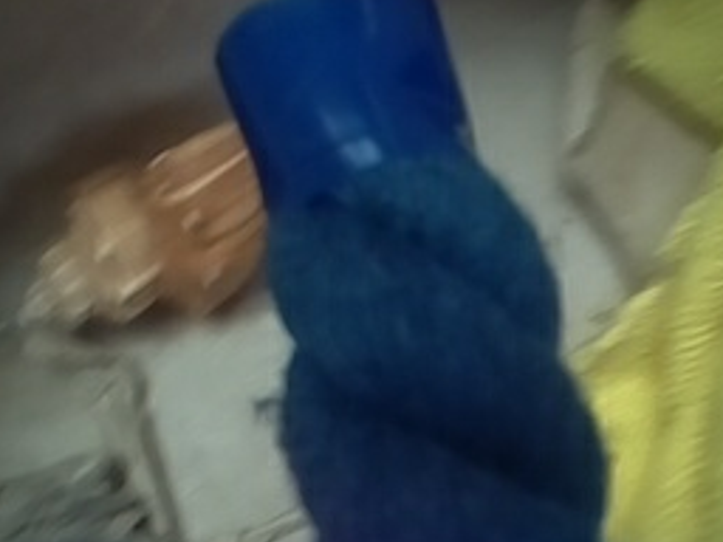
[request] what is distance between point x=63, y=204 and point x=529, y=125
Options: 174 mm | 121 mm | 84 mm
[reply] 84 mm
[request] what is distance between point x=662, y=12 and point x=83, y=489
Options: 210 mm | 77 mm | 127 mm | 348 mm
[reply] 127 mm
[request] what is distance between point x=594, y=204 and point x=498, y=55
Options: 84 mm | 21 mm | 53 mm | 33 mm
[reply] 33 mm
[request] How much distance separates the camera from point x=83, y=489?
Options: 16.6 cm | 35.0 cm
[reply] 16.6 cm
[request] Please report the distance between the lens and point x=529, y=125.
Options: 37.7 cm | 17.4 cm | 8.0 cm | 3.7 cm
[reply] 17.4 cm
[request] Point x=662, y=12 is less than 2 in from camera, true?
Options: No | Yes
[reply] No
